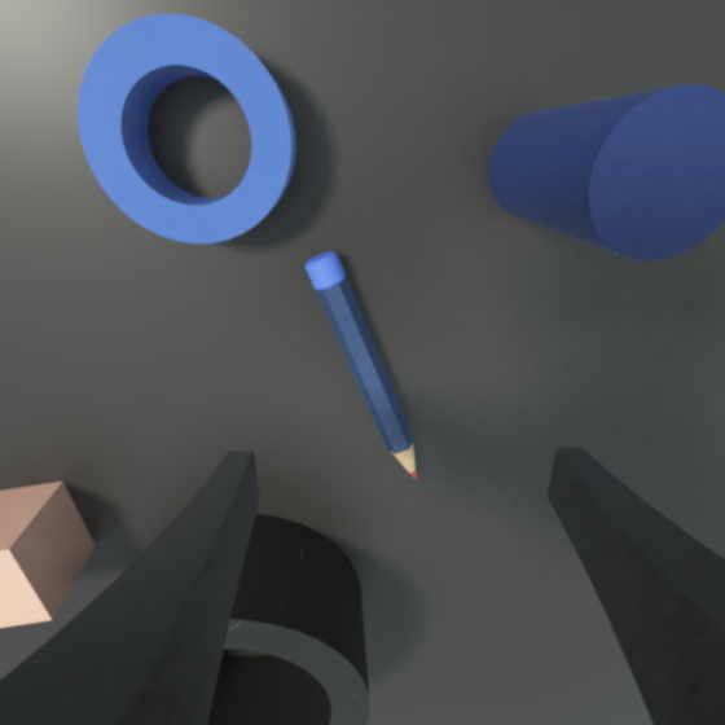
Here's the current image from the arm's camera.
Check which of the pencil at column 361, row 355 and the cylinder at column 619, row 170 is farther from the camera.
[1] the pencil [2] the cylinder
1
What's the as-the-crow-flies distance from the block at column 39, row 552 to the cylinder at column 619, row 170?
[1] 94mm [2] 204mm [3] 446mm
2
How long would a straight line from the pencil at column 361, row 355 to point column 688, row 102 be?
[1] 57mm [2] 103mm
2
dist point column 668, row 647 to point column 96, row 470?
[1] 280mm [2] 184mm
2
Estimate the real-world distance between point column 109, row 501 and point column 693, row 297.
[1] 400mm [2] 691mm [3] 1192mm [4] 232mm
4
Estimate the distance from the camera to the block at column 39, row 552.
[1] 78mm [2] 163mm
2
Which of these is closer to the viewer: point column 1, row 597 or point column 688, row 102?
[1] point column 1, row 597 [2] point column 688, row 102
2
